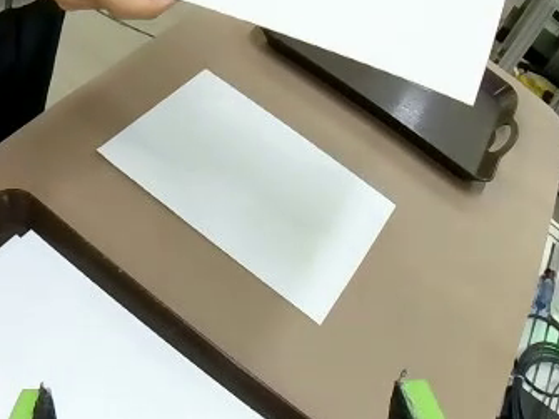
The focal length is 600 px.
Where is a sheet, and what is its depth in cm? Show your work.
Position in the image: (274, 201)
Edge pixels: (153, 108), (357, 264)
Apparent size = sqrt((357 - 153)^2 + (264 - 108)^2) = 257 px
Real size ≈ 29.2 cm
Depth = focal length * real size / apparent size = 600 * 29.2 / 257 = 68.2 cm
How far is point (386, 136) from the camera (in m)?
0.782
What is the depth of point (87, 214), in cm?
58.7
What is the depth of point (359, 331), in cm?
59.4
